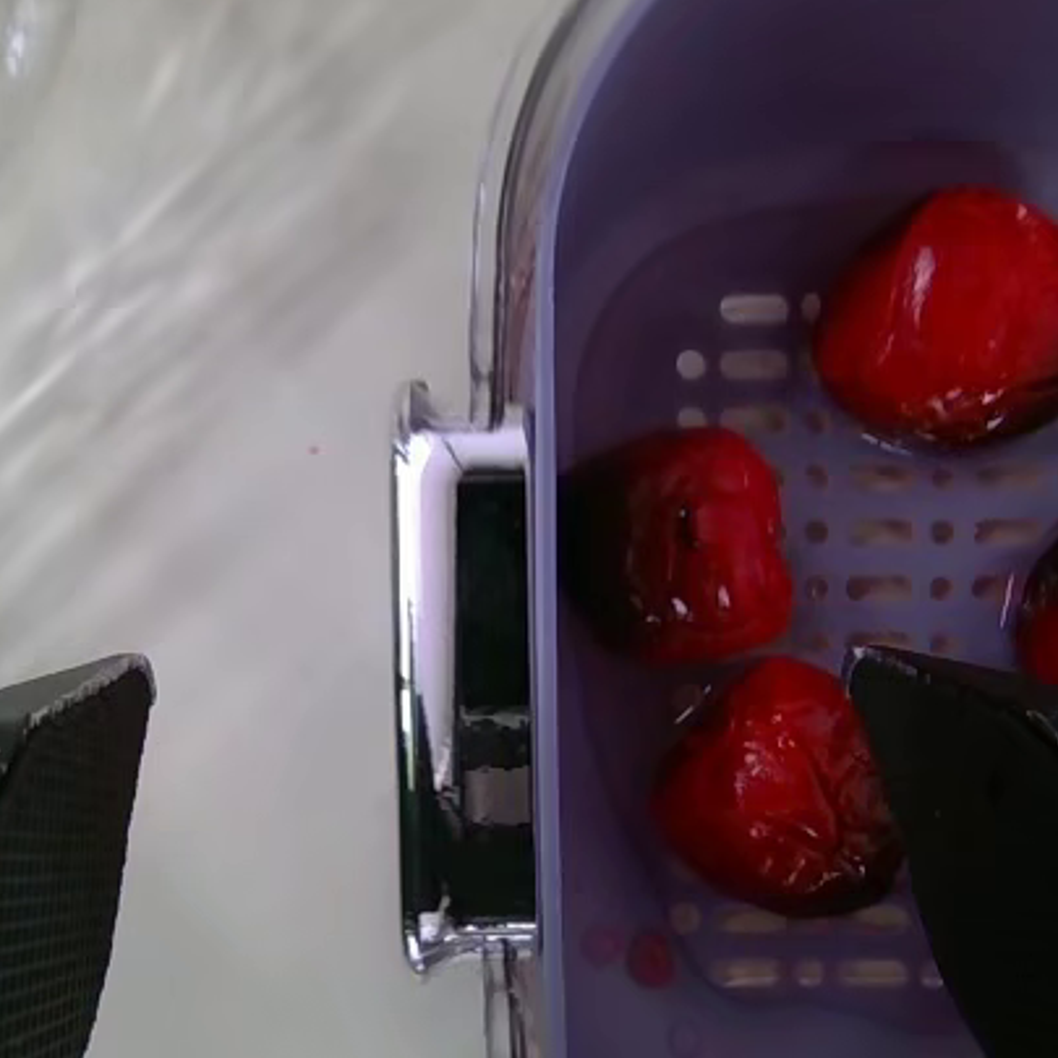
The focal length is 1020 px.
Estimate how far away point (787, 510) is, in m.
0.14
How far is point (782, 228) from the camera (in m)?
0.14
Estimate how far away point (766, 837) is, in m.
0.12
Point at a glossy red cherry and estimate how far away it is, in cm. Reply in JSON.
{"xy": [960, 333], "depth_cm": 12.5}
